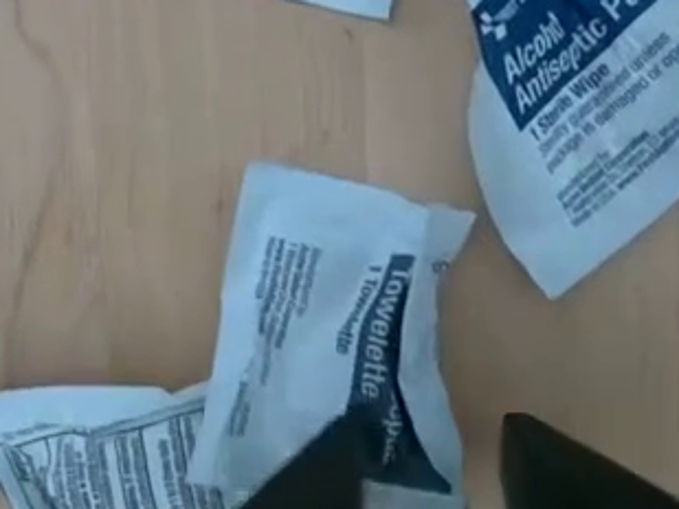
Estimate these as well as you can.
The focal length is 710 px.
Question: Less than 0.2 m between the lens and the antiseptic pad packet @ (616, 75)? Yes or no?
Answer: Yes.

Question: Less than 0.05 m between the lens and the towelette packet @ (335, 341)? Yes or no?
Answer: No.

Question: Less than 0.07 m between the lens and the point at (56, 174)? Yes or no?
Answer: No.

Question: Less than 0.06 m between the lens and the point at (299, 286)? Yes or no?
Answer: No.

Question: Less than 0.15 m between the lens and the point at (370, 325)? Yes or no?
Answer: Yes.

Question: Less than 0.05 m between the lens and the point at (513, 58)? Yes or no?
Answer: No.

